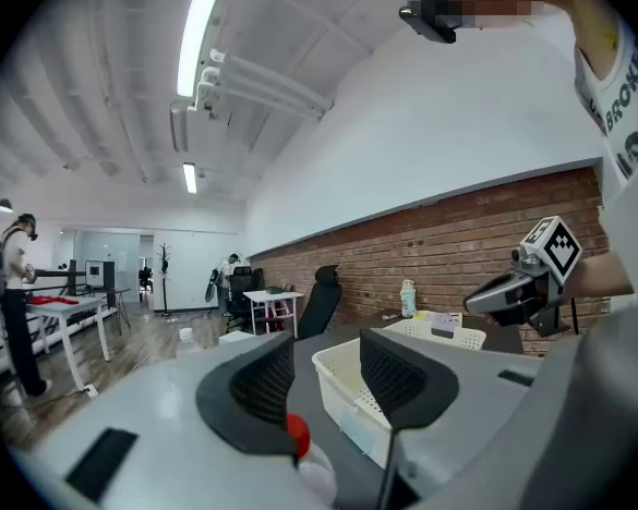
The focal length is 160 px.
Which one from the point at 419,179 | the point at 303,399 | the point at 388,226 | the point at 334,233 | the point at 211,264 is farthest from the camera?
the point at 211,264

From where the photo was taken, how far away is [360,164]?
45.70 inches

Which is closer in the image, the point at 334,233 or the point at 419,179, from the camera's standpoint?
the point at 419,179

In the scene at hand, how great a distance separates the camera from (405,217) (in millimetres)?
1017

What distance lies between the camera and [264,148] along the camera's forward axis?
2536 mm

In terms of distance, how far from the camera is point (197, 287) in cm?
381.8

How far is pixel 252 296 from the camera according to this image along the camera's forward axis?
200.6 centimetres

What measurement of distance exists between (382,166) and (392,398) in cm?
122.8

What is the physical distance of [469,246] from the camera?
0.695 meters

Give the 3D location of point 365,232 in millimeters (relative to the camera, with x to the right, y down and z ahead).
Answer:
(381, -182, 1297)

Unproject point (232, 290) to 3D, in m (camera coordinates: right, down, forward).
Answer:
(-1.609, 0.663, 2.860)

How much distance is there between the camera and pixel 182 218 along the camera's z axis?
12.241 ft

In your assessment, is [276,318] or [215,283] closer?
[276,318]

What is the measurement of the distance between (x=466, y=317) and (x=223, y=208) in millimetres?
5481

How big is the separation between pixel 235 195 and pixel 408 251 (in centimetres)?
479.0

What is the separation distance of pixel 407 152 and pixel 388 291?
95.2cm

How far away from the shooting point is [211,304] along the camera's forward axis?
394.0 cm

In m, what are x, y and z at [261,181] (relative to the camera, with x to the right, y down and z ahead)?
(-1.305, -1.647, 3.411)

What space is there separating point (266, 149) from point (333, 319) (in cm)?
291.8

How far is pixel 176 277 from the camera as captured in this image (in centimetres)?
350.7

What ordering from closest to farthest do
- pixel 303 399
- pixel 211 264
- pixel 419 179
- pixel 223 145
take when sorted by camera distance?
pixel 303 399 → pixel 419 179 → pixel 223 145 → pixel 211 264

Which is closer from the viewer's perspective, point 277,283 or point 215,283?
point 277,283

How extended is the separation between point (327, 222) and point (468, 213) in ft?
3.536
